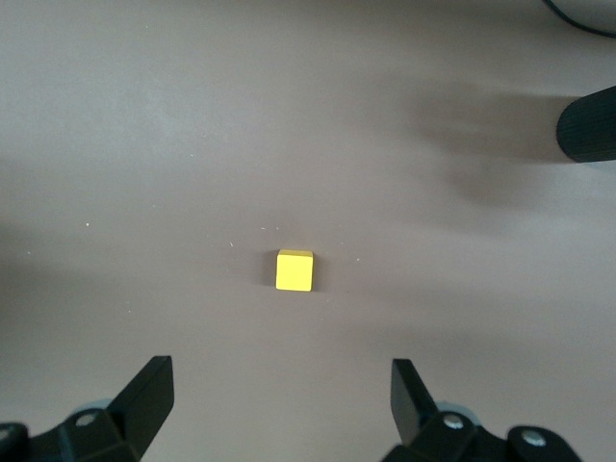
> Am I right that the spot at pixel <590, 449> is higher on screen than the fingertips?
No.
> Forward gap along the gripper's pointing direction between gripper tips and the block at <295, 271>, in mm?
351 millimeters.
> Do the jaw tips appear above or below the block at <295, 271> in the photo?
Below.
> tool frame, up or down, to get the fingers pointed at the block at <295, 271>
Down.
